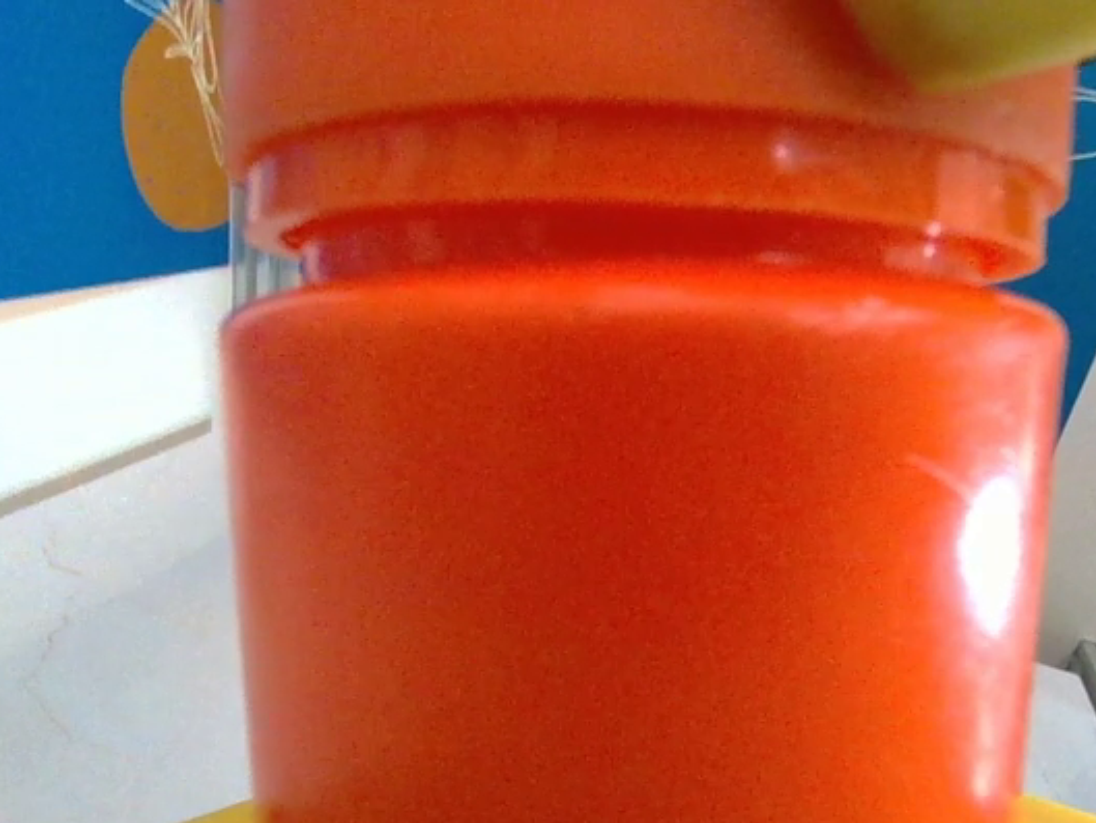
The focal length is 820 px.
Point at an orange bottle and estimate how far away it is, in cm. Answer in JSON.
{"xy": [639, 622], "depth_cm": 4.7}
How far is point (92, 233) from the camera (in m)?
0.537
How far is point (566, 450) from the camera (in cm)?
4.6
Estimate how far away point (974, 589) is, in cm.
5.0
